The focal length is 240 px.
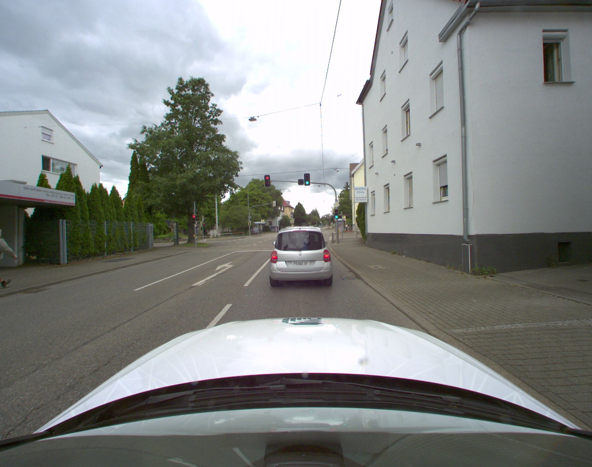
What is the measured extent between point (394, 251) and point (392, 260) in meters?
2.30

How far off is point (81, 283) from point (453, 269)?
39.1 feet

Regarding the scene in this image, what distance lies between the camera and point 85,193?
43.8 ft

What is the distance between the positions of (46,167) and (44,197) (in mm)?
23961

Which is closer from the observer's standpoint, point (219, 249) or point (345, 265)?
point (345, 265)

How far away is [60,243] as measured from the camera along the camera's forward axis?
1186 centimetres

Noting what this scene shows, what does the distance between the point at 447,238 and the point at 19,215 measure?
18308 millimetres

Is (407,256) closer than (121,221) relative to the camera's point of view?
Yes

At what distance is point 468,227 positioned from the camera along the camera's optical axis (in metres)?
6.62

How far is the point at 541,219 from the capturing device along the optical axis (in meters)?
6.46

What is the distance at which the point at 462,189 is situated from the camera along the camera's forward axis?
6.72 m

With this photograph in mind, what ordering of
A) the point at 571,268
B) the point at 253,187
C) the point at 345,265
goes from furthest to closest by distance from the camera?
the point at 253,187 → the point at 345,265 → the point at 571,268

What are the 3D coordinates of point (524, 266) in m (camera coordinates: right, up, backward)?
(6.08, -0.87, -6.45)

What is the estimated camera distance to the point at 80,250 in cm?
1266

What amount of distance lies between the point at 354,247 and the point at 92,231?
15.5 m

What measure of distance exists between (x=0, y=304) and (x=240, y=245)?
1826cm

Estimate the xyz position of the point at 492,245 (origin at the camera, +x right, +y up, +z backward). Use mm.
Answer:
(5253, -301, -6444)

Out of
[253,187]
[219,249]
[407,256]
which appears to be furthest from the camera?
[253,187]

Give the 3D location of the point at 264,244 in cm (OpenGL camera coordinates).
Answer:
(-294, -102, -2296)

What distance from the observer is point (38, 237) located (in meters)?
11.8

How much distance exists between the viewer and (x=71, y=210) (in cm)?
1223

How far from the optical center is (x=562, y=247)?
658 centimetres

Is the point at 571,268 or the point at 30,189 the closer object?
the point at 571,268
